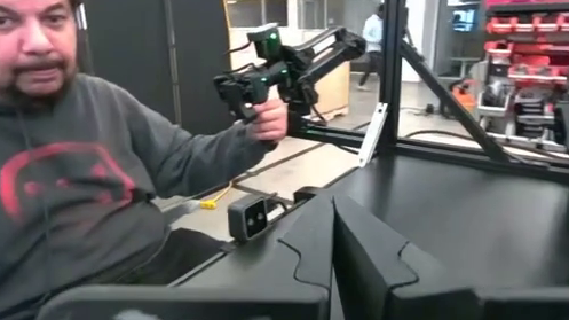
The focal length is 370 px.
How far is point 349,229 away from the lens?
83 millimetres

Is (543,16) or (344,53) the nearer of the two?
(344,53)

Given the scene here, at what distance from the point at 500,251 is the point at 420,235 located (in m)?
0.093

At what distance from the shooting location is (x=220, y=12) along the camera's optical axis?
8.589 ft

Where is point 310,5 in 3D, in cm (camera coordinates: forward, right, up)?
(452.8, 33.1, 192.8)

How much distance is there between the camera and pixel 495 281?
0.388 metres

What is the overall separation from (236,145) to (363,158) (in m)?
0.344

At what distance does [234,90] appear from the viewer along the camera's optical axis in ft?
2.647

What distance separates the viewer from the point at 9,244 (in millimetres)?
616

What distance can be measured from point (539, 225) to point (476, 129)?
0.246 m

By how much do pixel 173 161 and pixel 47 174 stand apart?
12.95 inches

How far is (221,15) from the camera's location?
8.608 feet

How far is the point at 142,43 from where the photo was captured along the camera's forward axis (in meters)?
2.376

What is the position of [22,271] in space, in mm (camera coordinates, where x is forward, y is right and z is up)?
(631, -437, -185)

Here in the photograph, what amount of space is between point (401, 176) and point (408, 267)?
63.4cm

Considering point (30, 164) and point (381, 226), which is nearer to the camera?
point (381, 226)

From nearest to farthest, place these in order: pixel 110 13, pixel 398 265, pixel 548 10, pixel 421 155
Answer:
pixel 398 265, pixel 421 155, pixel 548 10, pixel 110 13

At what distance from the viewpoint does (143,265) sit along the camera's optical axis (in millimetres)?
795

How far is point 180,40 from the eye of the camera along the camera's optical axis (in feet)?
8.202

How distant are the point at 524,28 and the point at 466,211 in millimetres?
1834

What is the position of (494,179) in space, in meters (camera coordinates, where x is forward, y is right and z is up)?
(0.641, 0.369, -0.034)

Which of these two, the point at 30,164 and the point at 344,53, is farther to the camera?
the point at 344,53

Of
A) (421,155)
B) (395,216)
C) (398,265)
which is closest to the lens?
(398,265)
